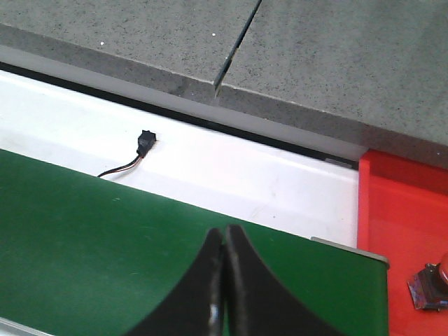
Is the fingertip distance to the red tray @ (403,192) shorter than 22 cm? Write 1 for yes and 0 for no.
Answer: 0
From this vantage point, how far off is the small black connector @ (147,139)? Round it. Tell me briefly.
Answer: That's 49 cm.
Which way to the small black connector @ (147,139) from the tool tip, left or right? Tell me briefly.
Answer: Left, judging by the image.
